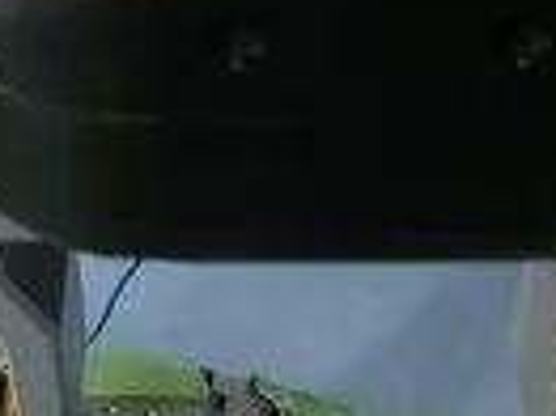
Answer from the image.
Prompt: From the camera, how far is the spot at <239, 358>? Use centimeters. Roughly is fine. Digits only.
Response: 76

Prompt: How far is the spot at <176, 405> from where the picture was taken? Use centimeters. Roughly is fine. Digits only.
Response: 65

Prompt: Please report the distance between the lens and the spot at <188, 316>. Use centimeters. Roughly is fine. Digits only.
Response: 77

